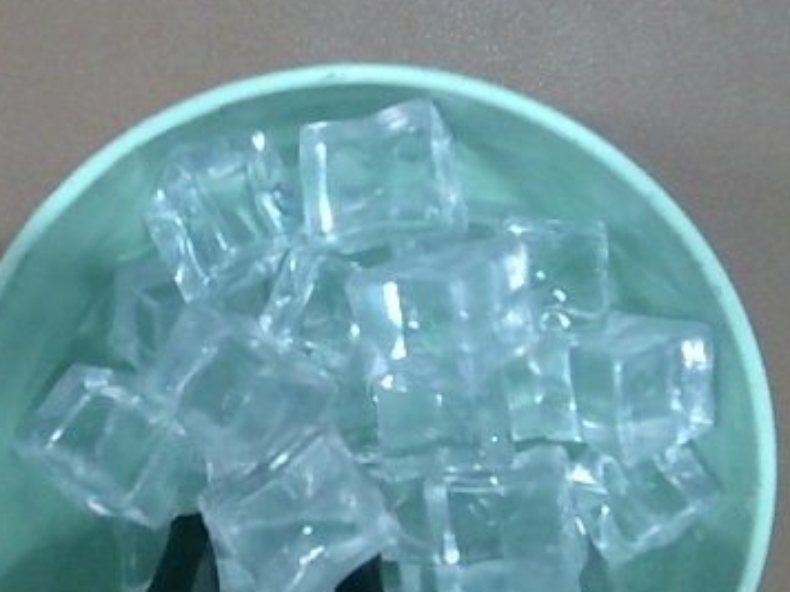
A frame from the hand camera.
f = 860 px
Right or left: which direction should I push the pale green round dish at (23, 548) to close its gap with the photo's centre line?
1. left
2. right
2.
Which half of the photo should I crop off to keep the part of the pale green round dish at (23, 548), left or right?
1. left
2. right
2.
